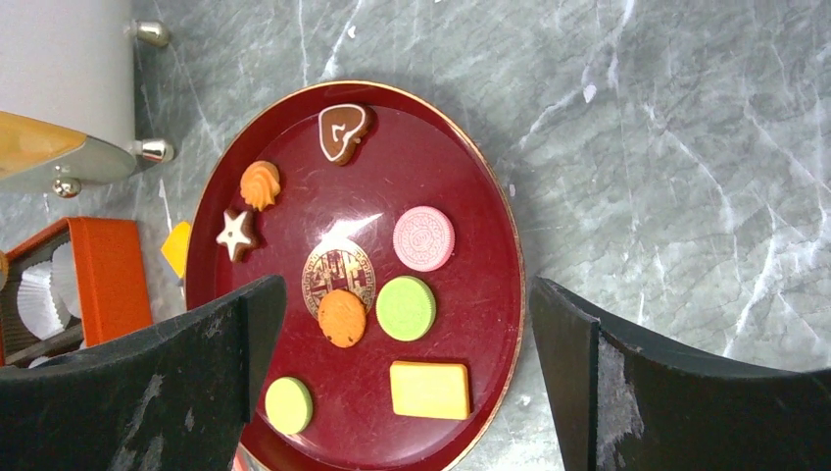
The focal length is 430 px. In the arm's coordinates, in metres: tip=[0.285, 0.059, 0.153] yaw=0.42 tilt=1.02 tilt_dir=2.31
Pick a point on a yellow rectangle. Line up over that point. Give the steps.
Yellow rectangle: pixel (428, 385)
Spot straight below the gripper: (512, 278)
Error right in the image ≈ -0.057 m
Error up in the image ≈ -0.072 m
Image right, in the arm's axes = (cos(yaw), sin(yaw)) = (cos(0.42), sin(0.42)) = (0.913, 0.408)
Image up, in the arm's axes = (-sin(yaw), cos(yaw)) = (-0.408, 0.913)
Move = error right · image right + error up · image up = -0.057 · (0.913, 0.408) + (-0.072) · (-0.408, 0.913) = (-0.023, -0.089) m
Target = tip + move = (0.285, 0.059) + (-0.023, -0.089) = (0.262, -0.030) m
Distance to move = √((-0.023)² + (-0.089)²) = 0.092 m
Lined up already (within 0.02 m)? 0.092 ≥ 0.02, so no
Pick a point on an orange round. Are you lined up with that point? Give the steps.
Orange round: pixel (341, 311)
Spot straight below the gripper: (512, 278)
Error right in the image ≈ -0.130 m
Error up in the image ≈ -0.026 m
Image right, in the arm's axes = (cos(yaw), sin(yaw)) = (cos(0.42), sin(0.42)) = (0.913, 0.408)
Image up, in the arm's axes = (-sin(yaw), cos(yaw)) = (-0.408, 0.913)
Move = error right · image right + error up · image up = -0.130 · (0.913, 0.408) + (-0.026) · (-0.408, 0.913) = (-0.108, -0.077) m
Target = tip + move = (0.285, 0.059) + (-0.108, -0.077) = (0.177, -0.018) m
Distance to move = √((-0.108)² + (-0.077)²) = 0.133 m
Lined up (within 0.02 m)? 0.133 ≥ 0.02, so no
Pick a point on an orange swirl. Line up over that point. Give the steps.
Orange swirl: pixel (261, 177)
Spot straight below the gripper: (512, 278)
Error right in the image ≈ -0.209 m
Error up in the image ≈ 0.081 m
Image right, in the arm's axes = (cos(yaw), sin(yaw)) = (cos(0.42), sin(0.42)) = (0.913, 0.408)
Image up, in the arm's axes = (-sin(yaw), cos(yaw)) = (-0.408, 0.913)
Move = error right · image right + error up · image up = -0.209 · (0.913, 0.408) + 0.081 · (-0.408, 0.913) = (-0.224, -0.011) m
Target = tip + move = (0.285, 0.059) + (-0.224, -0.011) = (0.061, 0.048) m
Distance to move = √((-0.224)² + (-0.011)²) = 0.224 m
Lined up already (within 0.02 m)? 0.224 ≥ 0.02, so no
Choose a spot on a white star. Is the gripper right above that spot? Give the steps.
White star: pixel (232, 237)
Spot straight below the gripper: (512, 278)
Error right in the image ≈ -0.244 m
Error up in the image ≈ 0.031 m
Image right, in the arm's axes = (cos(yaw), sin(yaw)) = (cos(0.42), sin(0.42)) = (0.913, 0.408)
Image up, in the arm's axes = (-sin(yaw), cos(yaw)) = (-0.408, 0.913)
Move = error right · image right + error up · image up = -0.244 · (0.913, 0.408) + 0.031 · (-0.408, 0.913) = (-0.235, -0.071) m
Target = tip + move = (0.285, 0.059) + (-0.235, -0.071) = (0.050, -0.012) m
Distance to move = √((-0.235)² + (-0.071)²) = 0.245 m
Lined up (within 0.02 m)? 0.245 ≥ 0.02, so no
